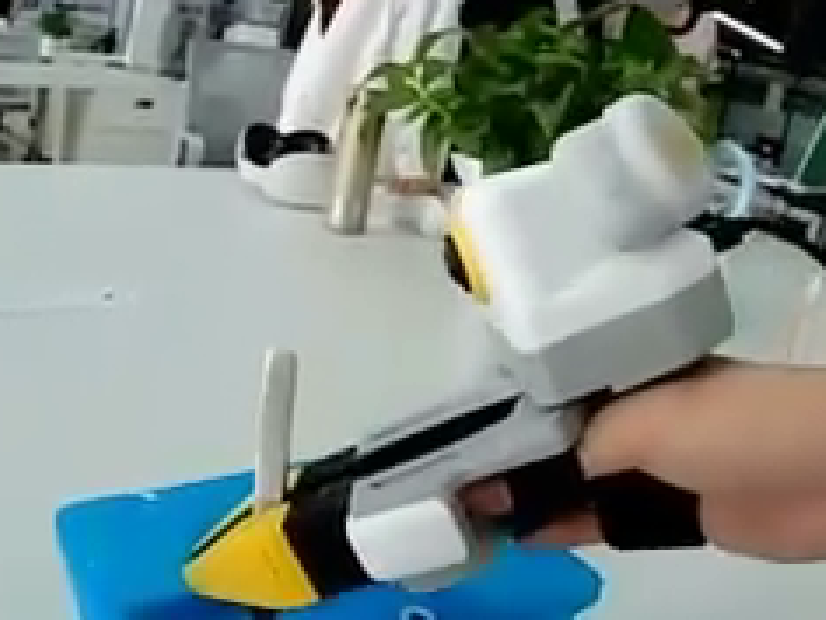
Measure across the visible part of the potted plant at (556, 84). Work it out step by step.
True size ≈ 34.0 cm
Edge pixels: (391, 113), (694, 60)
Size in pixels = √((694 − 391)² + (113 − 60)²) = 308 px
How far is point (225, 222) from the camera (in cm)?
82.4
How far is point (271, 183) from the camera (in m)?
0.98
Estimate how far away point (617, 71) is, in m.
0.73
